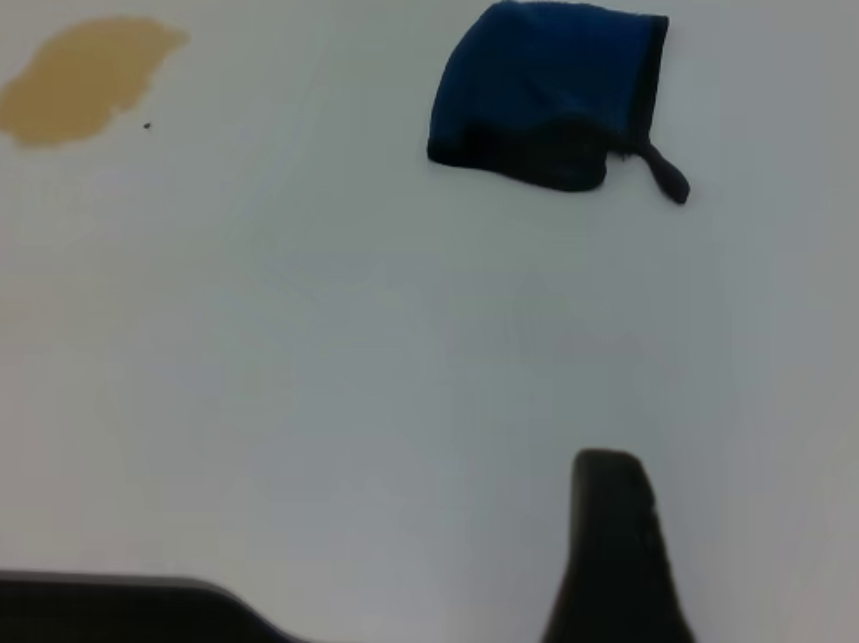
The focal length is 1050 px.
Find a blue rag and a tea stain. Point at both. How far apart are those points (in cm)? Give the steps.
Blue rag: pixel (548, 113), depth ≈ 59.3 cm
Tea stain: pixel (80, 79), depth ≈ 61.6 cm
Difference across the image ≈ 26.9 cm
Depth difference = 61.6 - 59.3 = 2.3 cm
Distance = √(difference across the image² + depth difference²) = √(26.9² + 2.3²) = 27.0 cm
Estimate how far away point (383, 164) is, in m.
0.582
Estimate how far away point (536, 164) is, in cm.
57.9
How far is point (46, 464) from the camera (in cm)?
49.0
